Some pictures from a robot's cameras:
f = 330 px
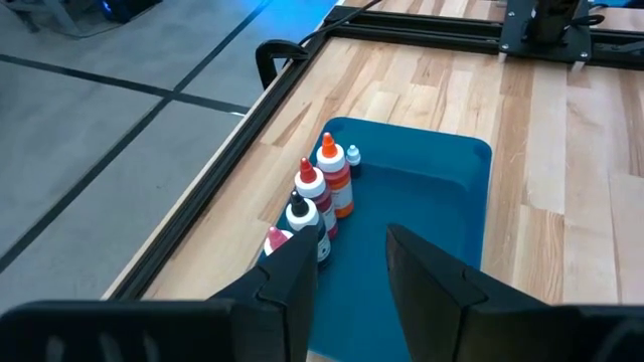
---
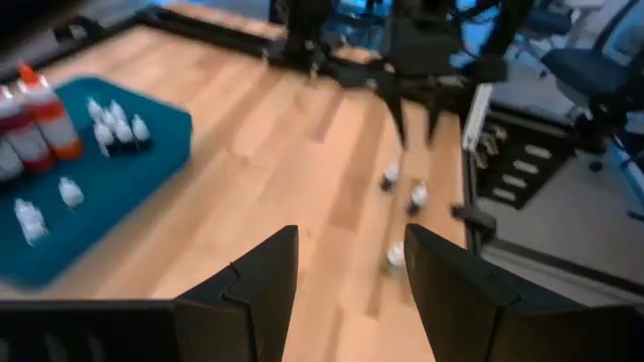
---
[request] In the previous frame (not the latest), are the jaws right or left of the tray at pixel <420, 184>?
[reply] left
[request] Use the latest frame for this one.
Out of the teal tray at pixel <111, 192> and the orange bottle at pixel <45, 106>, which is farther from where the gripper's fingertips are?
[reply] orange bottle
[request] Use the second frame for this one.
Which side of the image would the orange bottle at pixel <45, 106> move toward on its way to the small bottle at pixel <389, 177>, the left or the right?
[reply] right
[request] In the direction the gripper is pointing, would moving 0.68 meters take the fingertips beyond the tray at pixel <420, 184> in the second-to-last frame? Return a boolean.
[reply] true
